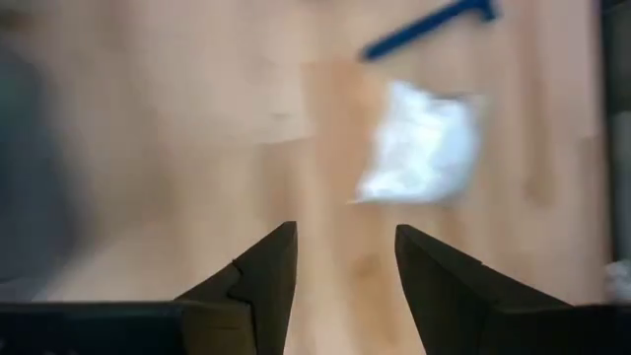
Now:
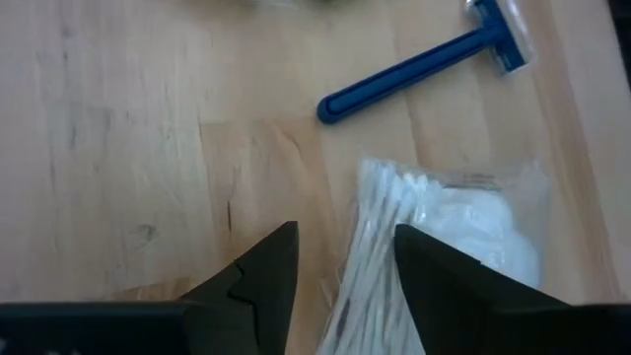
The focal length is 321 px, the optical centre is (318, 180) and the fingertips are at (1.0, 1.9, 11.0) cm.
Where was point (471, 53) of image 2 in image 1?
[457, 13]
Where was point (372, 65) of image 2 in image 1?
[393, 18]
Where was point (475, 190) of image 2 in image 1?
[451, 101]
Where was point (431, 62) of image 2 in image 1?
[430, 22]
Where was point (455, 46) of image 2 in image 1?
[447, 10]
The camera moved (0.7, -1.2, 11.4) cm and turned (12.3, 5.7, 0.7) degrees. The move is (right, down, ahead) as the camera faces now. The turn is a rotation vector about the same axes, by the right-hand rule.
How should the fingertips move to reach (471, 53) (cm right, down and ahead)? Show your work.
Same point in image 1: (457, 13)
Lens distortion: small
Corrected for the turn = (457, 13) rotated by (-12.3, -5.7, -0.7) degrees = (410, 96)
Disparity in x = 410 - 471 = -61 px
Pixels from centre = 410 - 318 = 92 px
Depth = (focal length * move right - pixels from centre * move ahead) / disparity = (321 * 0.7 - 92 * 11.4) / (-61) = (224.7 - 1048.8) / (-61) = -824.1 / (-61) = 13.5 cm
Right of the camera = (x - centre x) * depth / focal length = (471 - 318) * 13.5 / 321 = 6.4 cm
Down from the camera = (y - centre y) * depth / focal length = (53 - 180) * 13.5 / 321 = -5.3 cm
From the fingertips = (right, down, depth) - fingertips = (6.4, -5.3, 13.5) - (1.0, 1.9, 11.0) = (5.4, -7.2, 2.5) cm
If I closed now, would that point be between the fingertips? no
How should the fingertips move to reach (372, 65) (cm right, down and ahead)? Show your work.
Same point in image 1: (393, 18)
Lens distortion: small, but the point shifts too little to triangulate reliably
Estimated depth: about 13.5 cm
Right of the camera = (x - centre x) * depth / focal length = (372 - 318) * 13.5 / 321 = 2.3 cm
Down from the camera = (y - centre y) * depth / focal length = (65 - 180) * 13.5 / 321 = -4.8 cm
From the fingertips = (right, down, depth) - fingertips = (2.3, -4.8, 13.5) - (1.0, 1.9, 11.0) = (1.3, -6.7, 2.5) cm
If I closed now, would that point be between the fingertips? no
